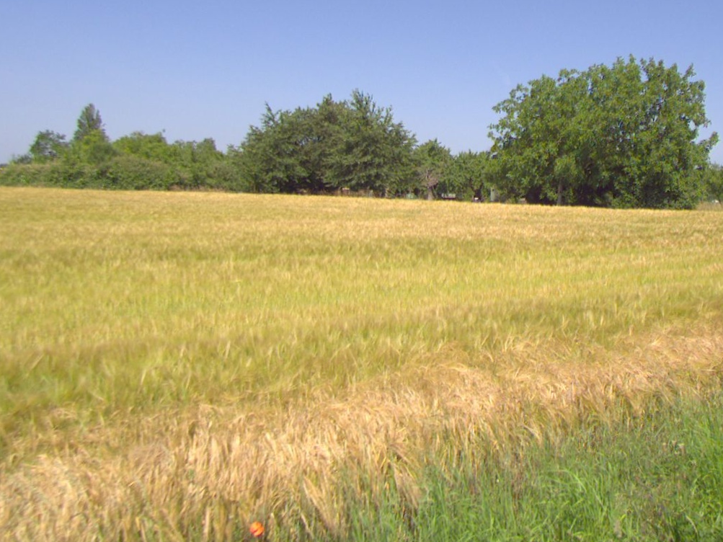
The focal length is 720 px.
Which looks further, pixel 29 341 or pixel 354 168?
pixel 354 168

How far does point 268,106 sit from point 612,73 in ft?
99.9

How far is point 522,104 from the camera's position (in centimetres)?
4960

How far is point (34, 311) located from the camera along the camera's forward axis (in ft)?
33.0

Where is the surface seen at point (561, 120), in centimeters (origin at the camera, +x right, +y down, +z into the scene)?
(1369, -988, 4722)

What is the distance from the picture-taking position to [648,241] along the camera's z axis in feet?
78.4

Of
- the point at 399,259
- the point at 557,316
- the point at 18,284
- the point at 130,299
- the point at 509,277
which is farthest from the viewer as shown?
the point at 399,259

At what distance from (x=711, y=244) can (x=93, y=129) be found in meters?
72.4

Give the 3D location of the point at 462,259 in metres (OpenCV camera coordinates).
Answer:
(2.51, -0.27, 17.63)

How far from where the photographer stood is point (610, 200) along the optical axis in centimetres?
4680

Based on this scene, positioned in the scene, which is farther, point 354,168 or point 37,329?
point 354,168

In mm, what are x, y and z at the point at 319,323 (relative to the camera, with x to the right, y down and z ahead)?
(-483, 602, 8742)

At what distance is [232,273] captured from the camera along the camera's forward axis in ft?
44.4

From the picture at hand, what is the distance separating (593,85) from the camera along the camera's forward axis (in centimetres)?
4970

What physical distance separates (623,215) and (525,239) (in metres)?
16.7

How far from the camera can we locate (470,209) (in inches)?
1666

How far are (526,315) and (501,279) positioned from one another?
5.71 m

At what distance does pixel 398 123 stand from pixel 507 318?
48.3 metres

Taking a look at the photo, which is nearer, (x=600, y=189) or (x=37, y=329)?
(x=37, y=329)

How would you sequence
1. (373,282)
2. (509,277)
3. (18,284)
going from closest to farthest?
(18,284) < (373,282) < (509,277)

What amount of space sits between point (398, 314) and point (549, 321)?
6.92ft

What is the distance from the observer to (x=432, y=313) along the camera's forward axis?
945 cm

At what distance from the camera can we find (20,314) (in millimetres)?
9734
